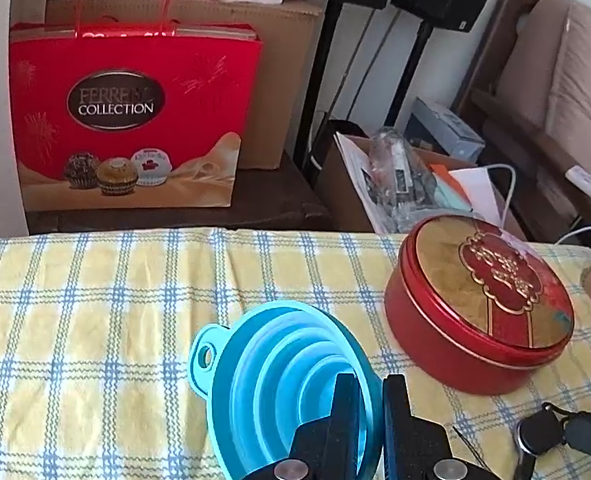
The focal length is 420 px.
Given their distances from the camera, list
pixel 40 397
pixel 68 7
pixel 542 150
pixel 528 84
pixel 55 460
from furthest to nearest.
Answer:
1. pixel 528 84
2. pixel 542 150
3. pixel 68 7
4. pixel 40 397
5. pixel 55 460

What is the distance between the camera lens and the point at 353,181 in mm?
610

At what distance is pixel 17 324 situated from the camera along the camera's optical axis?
18.8 cm

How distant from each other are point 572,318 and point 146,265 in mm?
252

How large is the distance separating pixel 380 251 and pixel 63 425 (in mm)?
224

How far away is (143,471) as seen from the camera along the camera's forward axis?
0.149m

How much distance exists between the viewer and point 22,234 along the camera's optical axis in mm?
405

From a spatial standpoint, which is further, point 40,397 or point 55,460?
point 40,397

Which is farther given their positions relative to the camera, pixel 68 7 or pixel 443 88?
pixel 443 88

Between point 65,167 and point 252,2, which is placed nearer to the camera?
point 65,167

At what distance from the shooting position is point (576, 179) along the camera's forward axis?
1.879ft

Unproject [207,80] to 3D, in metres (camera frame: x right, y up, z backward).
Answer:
(-0.106, 0.184, -0.462)

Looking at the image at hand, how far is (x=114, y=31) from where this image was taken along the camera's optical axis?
1.317 feet

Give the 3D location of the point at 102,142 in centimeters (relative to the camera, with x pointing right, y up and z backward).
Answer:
(-23.6, 12.1, -47.1)

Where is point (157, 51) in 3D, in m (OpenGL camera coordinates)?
(-0.158, 0.208, -0.422)

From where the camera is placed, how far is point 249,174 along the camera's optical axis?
0.667 m

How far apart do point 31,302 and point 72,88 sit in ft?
1.032

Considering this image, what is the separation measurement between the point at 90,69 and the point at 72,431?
0.393m

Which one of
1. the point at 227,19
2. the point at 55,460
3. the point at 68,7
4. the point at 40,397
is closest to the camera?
the point at 55,460

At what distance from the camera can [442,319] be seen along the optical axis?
0.194 meters

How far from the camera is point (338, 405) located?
0.100 m

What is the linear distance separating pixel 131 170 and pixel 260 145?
0.218 m

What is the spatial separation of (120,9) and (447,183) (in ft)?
1.952
